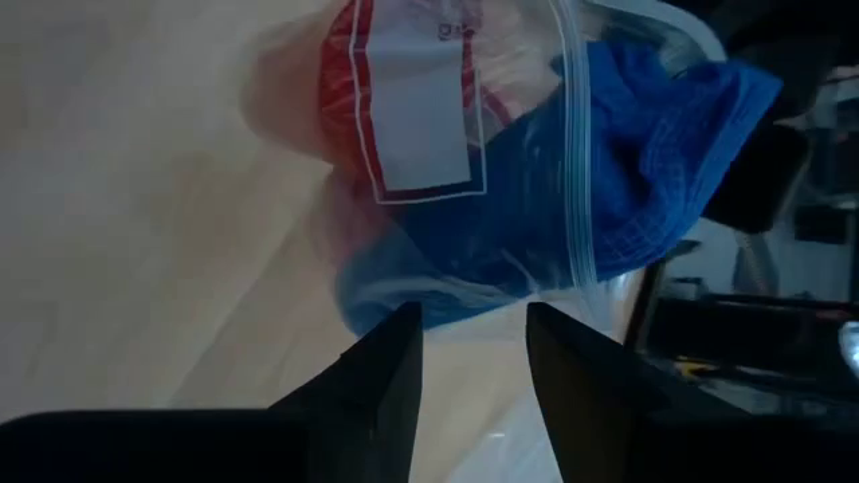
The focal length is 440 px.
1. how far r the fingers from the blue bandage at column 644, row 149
The distance from the fingertips to the blue bandage at column 644, row 149 is 0.06 m.
